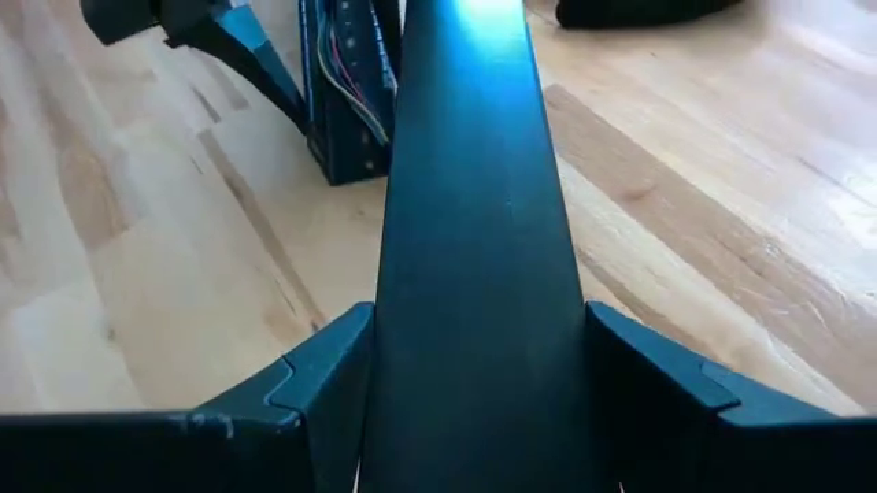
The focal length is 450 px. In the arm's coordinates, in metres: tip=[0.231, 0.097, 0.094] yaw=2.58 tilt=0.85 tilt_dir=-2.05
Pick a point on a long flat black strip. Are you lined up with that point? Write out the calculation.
Long flat black strip: at (472, 178)
Where the gripper would land, going straight down: (480, 322)
Gap right in the picture ≈ 0.000 m
Gap up in the picture ≈ 0.036 m
Picture right, in the arm's axes = (cos(yaw), sin(yaw)) = (cos(2.58), sin(2.58)) = (-0.846, 0.533)
Picture up, in the arm's axes = (-sin(yaw), cos(yaw)) = (-0.533, -0.846)
Move = gap right × picture right + gap up × picture up = 0.000 × (-0.846, 0.533) + 0.036 × (-0.533, -0.846) = (-0.019, -0.030) m
Target = tip + move = (0.231, 0.097) + (-0.019, -0.030) = (0.212, 0.067) m
Distance to move = √((-0.019)² + (-0.030)²) = 0.036 m
Lined up (within 0.02 m)? 0.036 ≥ 0.02, so no
